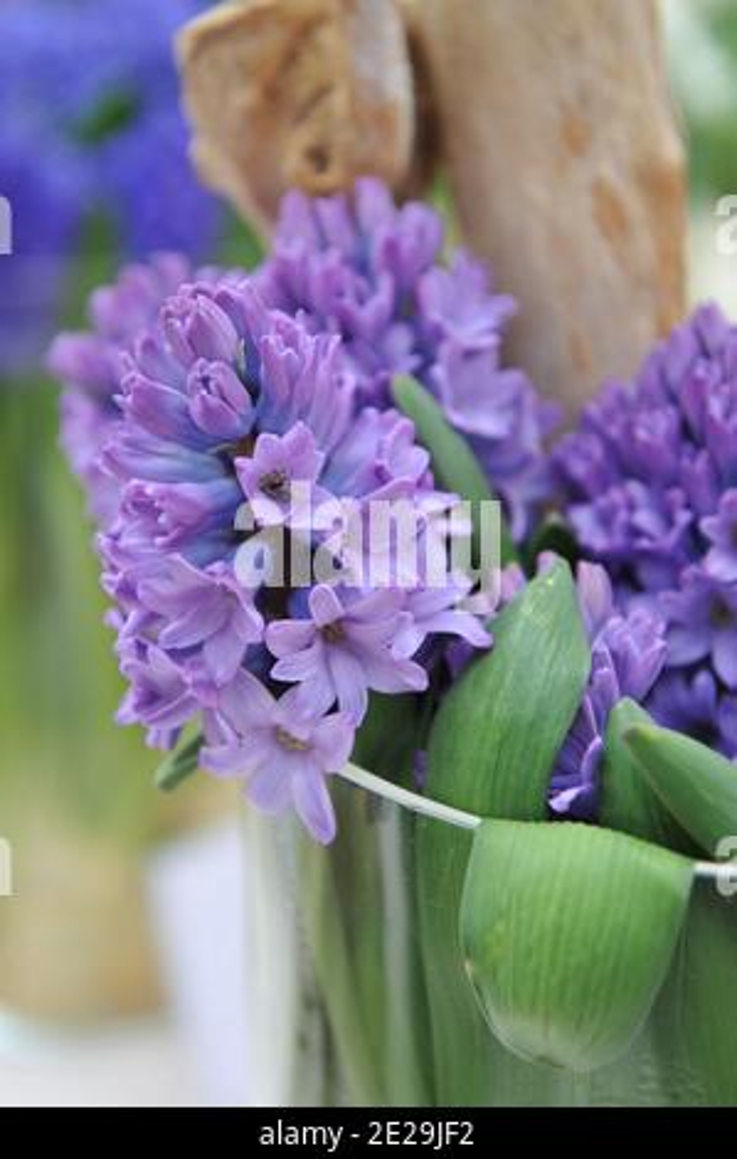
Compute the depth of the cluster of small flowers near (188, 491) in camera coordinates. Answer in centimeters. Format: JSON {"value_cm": 53.0}
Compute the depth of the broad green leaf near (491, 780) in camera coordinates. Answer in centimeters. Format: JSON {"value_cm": 55.1}
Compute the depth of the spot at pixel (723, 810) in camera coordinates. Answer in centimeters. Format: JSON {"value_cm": 54.3}
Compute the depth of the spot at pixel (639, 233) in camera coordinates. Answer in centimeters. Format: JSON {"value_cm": 69.1}
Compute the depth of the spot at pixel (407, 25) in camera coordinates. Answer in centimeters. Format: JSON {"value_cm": 69.6}
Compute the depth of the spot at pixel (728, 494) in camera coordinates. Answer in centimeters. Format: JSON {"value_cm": 59.0}
